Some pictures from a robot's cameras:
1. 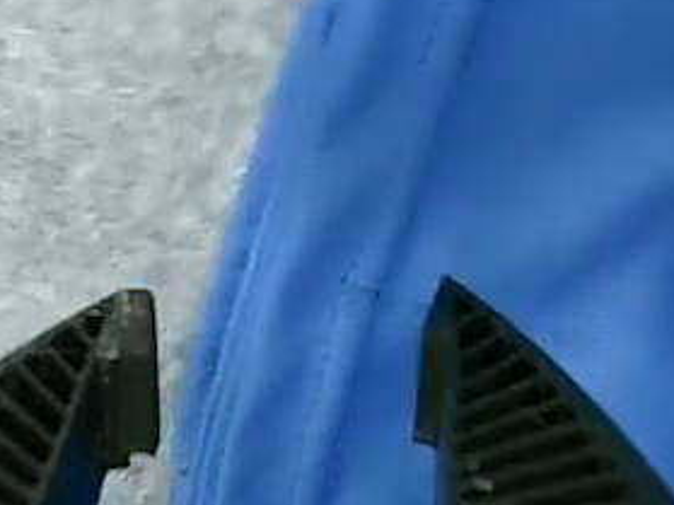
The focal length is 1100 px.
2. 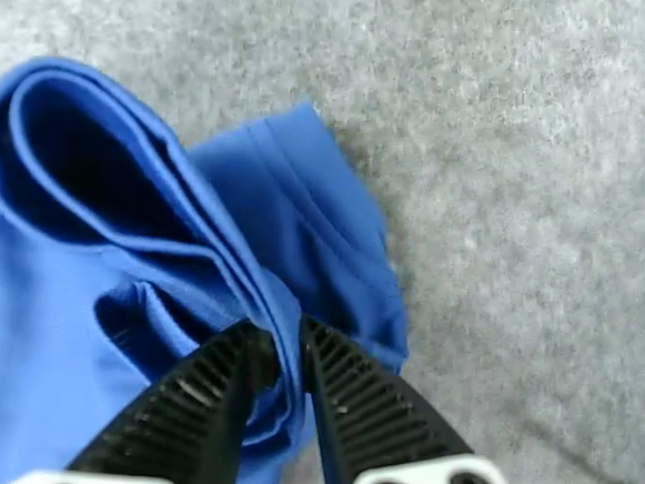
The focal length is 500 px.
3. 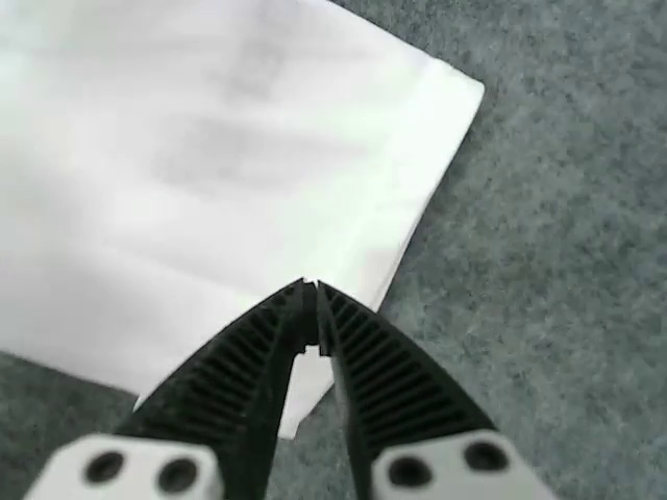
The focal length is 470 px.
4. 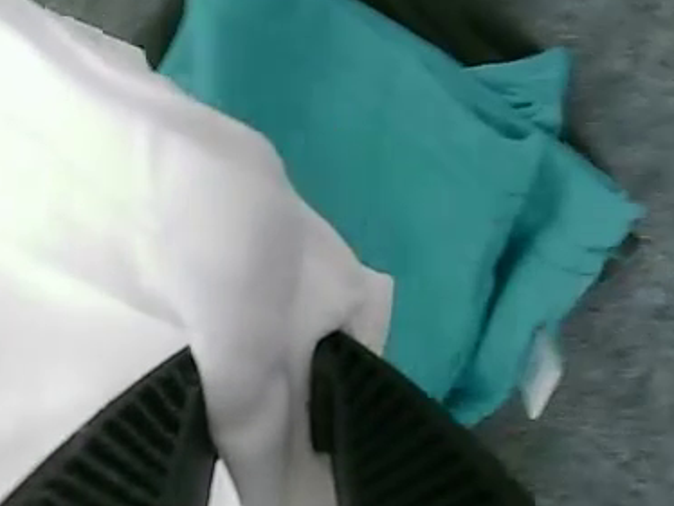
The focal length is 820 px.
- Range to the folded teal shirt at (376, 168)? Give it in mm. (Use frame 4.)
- 243 mm
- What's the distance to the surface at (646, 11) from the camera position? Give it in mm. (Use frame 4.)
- 250 mm
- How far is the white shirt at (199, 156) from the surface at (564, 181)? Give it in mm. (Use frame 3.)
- 136 mm
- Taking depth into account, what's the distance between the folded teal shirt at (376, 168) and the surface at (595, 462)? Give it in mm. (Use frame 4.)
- 112 mm
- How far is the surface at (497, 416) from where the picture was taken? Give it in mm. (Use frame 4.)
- 260 mm
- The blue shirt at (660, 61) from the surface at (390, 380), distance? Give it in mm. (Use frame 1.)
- 61 mm
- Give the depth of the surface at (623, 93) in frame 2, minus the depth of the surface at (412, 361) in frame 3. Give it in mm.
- 97 mm
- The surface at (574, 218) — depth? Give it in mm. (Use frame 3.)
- 182 mm
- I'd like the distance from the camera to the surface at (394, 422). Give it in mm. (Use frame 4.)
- 111 mm
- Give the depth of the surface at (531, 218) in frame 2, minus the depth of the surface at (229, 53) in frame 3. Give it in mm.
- 33 mm
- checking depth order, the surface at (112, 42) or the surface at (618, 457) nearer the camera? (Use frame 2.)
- The surface at (112, 42)
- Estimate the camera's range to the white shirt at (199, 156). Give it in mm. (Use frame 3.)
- 171 mm
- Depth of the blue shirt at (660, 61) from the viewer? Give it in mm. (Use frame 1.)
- 156 mm
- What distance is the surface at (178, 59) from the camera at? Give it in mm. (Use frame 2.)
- 180 mm
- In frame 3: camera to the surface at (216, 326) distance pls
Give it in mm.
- 185 mm
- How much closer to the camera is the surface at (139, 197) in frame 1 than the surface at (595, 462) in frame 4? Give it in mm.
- 91 mm
